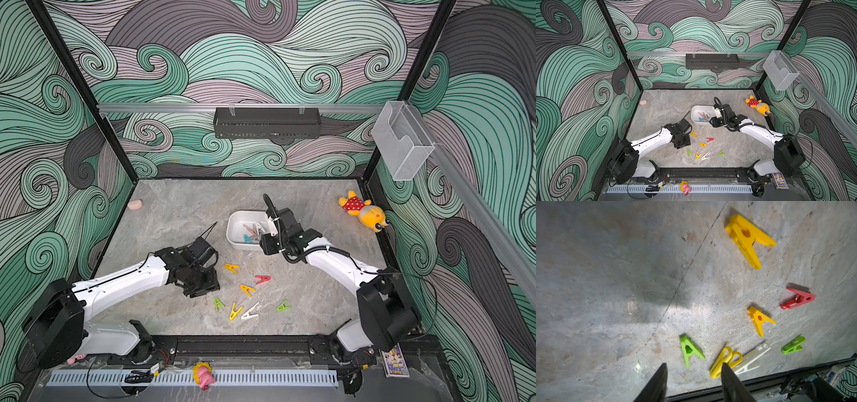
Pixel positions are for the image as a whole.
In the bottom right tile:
estimated 3D distance, the point at x=760, y=350 to the point at x=651, y=382:
19.5 cm
deeper of the point at x=778, y=219 and the grey counter located at x=605, y=288:
the point at x=778, y=219
distance from camera to the green peg located at x=689, y=350:
14.9 cm
